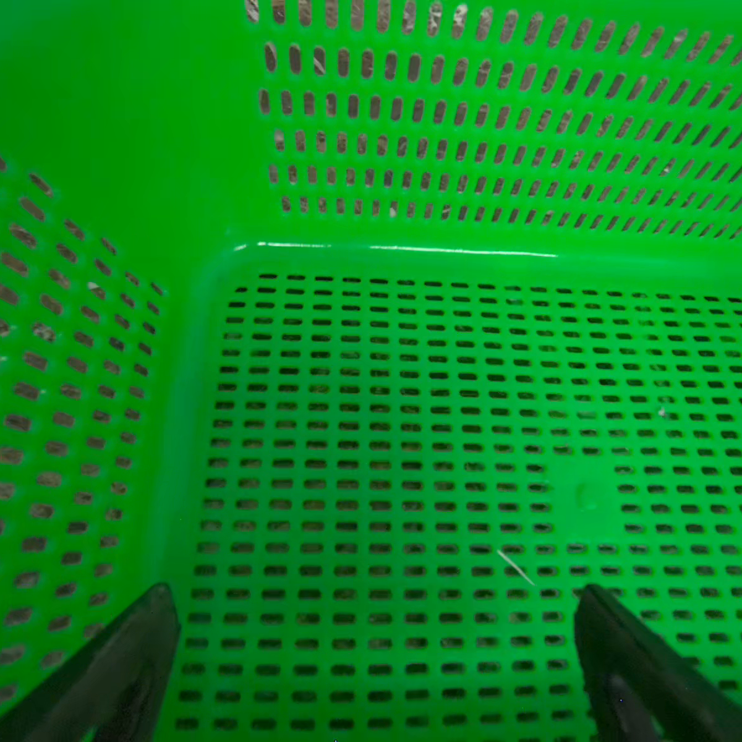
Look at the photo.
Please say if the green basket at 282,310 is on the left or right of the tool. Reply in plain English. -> Hmm, left.
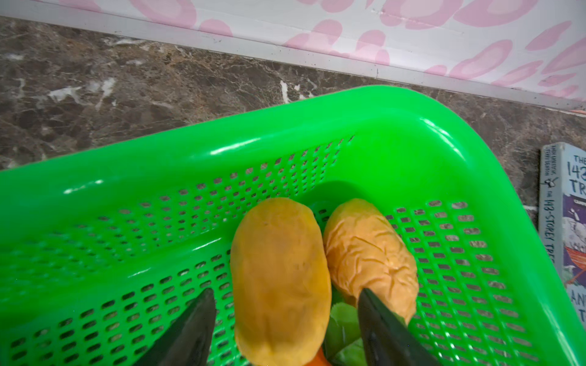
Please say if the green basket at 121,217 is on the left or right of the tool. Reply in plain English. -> Hmm, left.
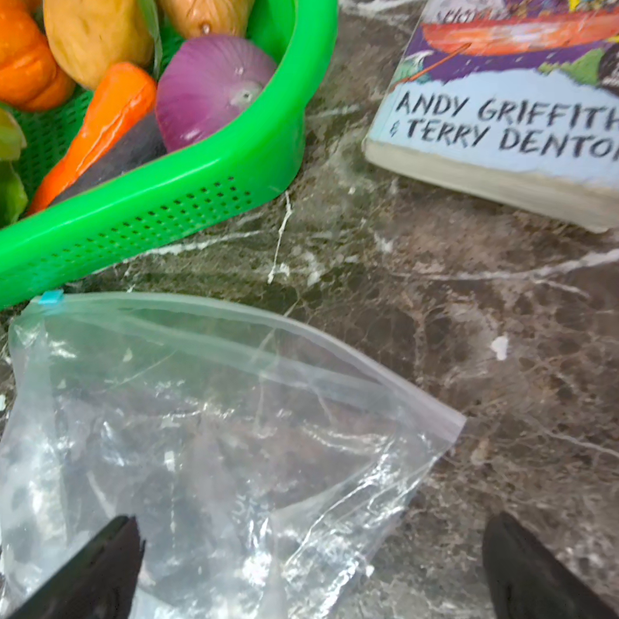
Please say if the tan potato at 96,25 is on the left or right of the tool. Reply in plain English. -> Hmm, left.
